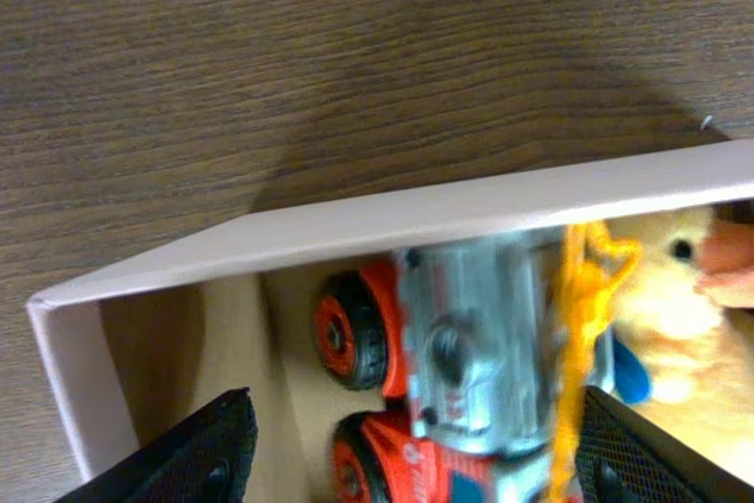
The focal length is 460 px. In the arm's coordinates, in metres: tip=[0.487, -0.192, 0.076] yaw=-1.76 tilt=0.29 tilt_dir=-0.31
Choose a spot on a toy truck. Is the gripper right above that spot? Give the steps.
Toy truck: at (468, 284)
Going straight down, the gripper lands at: (406, 304)
Error right in the image: about 0.014 m
Error up in the image: about 0.024 m
Image right, in the arm's axes = (cos(yaw), sin(yaw)) = (cos(-1.76), sin(-1.76)) = (-0.188, -0.982)
Image up, in the arm's axes = (-sin(yaw), cos(yaw)) = (0.982, -0.188)
Move = error right * image right + error up * image up = 0.014 * (-0.188, -0.982) + 0.024 * (0.982, -0.188) = (0.021, -0.018) m
Target = tip + move = (0.487, -0.192) + (0.021, -0.018) = (0.508, -0.210) m
Distance to move = sqrt(0.021^2 + (-0.018)^2) = 0.028 m
Lined up (within 0.02 m)? 0.028 >= 0.02, so no
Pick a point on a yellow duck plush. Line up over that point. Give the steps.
Yellow duck plush: at (716, 264)
Going straight down, the gripper lands at: (406, 304)
Error right in the image: about 0.087 m
Error up in the image: about 0.026 m
Image right, in the arm's axes = (cos(yaw), sin(yaw)) = (cos(-1.76), sin(-1.76)) = (-0.188, -0.982)
Image up, in the arm's axes = (-sin(yaw), cos(yaw)) = (0.982, -0.188)
Move = error right * image right + error up * image up = 0.087 * (-0.188, -0.982) + 0.026 * (0.982, -0.188) = (0.009, -0.090) m
Target = tip + move = (0.487, -0.192) + (0.009, -0.090) = (0.496, -0.282) m
Distance to move = sqrt(0.009^2 + (-0.090)^2) = 0.090 m
Already lined up (within 0.02 m)? 0.090 >= 0.02, so no
